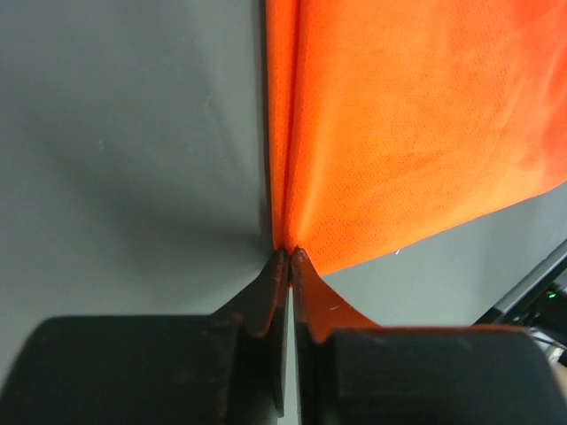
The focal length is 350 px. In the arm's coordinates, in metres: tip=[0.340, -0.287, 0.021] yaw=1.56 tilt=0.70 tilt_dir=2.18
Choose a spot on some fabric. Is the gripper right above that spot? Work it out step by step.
Fabric: pixel (418, 112)
Spot straight below the gripper: (282, 251)
Error right in the picture ≈ 0.064 m
Error up in the picture ≈ 0.054 m
Picture right, in the arm's axes = (cos(yaw), sin(yaw)) = (cos(1.56), sin(1.56)) = (0.011, 1.000)
Picture up, in the arm's axes = (-sin(yaw), cos(yaw)) = (-1.000, 0.011)
Move = error right · picture right + error up · picture up = 0.064 · (0.011, 1.000) + 0.054 · (-1.000, 0.011) = (-0.053, 0.065) m
New position = tip + move = (0.340, -0.287) + (-0.053, 0.065) = (0.287, -0.222) m
Length of the move = √((-0.053)² + 0.065²) = 0.084 m
Lined up (within 0.02 m)? 0.084 ≥ 0.02, so no
